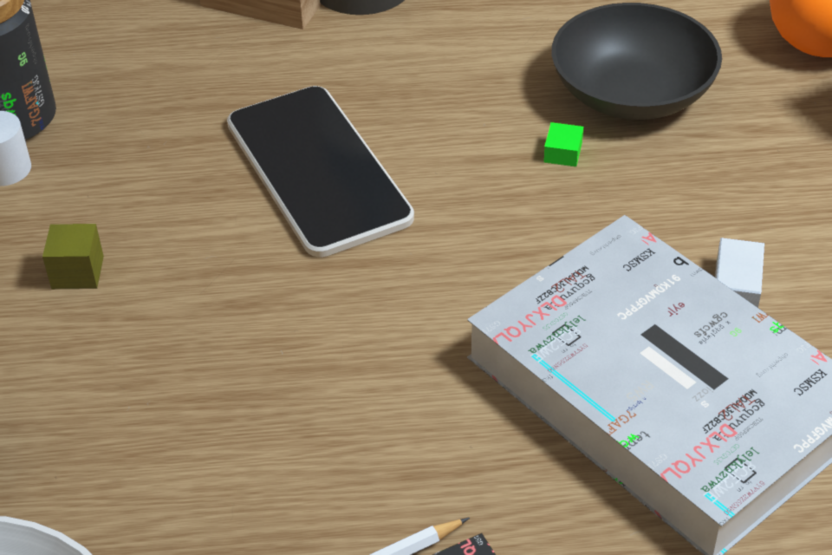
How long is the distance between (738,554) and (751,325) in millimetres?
134

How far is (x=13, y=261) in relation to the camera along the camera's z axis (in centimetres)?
92.7

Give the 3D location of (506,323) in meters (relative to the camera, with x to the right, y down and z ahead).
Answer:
(0.050, 0.026, 0.837)

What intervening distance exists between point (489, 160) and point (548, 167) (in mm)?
39

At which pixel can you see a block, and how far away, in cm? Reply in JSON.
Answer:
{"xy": [73, 256], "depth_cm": 88.9}

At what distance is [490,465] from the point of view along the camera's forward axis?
0.809 metres

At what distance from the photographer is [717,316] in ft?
2.748

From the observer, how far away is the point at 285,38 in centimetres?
108.0

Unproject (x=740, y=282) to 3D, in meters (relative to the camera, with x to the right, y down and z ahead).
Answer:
(0.189, 0.003, 0.874)

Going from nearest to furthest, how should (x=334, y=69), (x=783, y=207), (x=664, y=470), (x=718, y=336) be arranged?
1. (x=664, y=470)
2. (x=718, y=336)
3. (x=783, y=207)
4. (x=334, y=69)

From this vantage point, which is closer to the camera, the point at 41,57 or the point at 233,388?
the point at 233,388

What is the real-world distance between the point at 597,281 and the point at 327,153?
0.714 ft

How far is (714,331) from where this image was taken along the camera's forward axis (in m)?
0.830

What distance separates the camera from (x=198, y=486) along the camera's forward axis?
804 millimetres

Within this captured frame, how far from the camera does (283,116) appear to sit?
3.299ft

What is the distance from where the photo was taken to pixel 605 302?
847mm

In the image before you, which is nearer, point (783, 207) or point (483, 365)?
point (483, 365)

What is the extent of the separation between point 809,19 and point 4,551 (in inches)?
24.36
